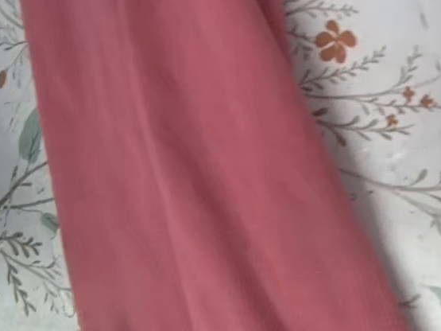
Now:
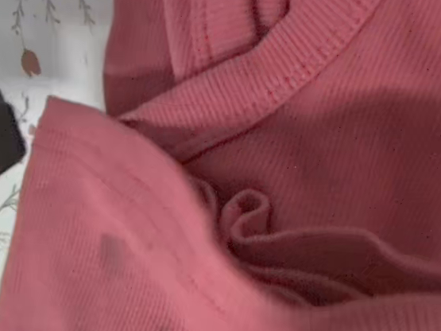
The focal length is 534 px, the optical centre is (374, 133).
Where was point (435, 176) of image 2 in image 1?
out of view
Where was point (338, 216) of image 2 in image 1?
out of view
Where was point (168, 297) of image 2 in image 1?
out of view
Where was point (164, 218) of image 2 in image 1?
out of view
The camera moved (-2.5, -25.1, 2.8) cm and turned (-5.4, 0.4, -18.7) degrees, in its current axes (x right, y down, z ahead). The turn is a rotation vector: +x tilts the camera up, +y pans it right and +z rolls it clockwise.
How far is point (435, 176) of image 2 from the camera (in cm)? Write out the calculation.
Match in image 1: out of view, so can't triangulate
Depth: about 13.5 cm
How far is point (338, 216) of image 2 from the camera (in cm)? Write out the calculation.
Match in image 1: out of view, so can't triangulate
Depth: about 14.3 cm
